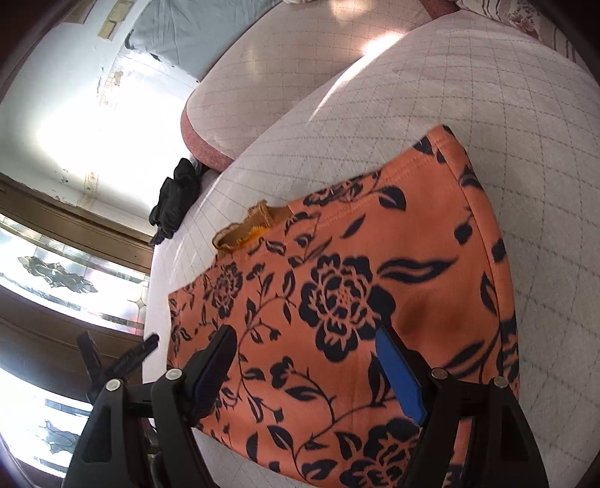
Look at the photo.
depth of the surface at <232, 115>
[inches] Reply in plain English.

The surface at <232, 115> lies at roughly 17.8 in from the camera.

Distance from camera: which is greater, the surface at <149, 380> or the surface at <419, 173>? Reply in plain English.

In terms of distance to the camera, between the surface at <149, 380> and the surface at <419, 173> the larger belongs to the surface at <149, 380>.

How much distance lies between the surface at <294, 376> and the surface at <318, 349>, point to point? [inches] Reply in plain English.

The Euclidean distance from the surface at <294, 376> to the surface at <318, 349> measures 1.2 in.

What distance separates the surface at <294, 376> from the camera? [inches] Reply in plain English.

The surface at <294, 376> lies at roughly 6.2 in from the camera.

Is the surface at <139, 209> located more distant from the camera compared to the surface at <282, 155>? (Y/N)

Y.

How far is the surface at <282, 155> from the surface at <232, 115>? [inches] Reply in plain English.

The segment joining the surface at <282, 155> and the surface at <232, 115> has a length of 10.2 in.

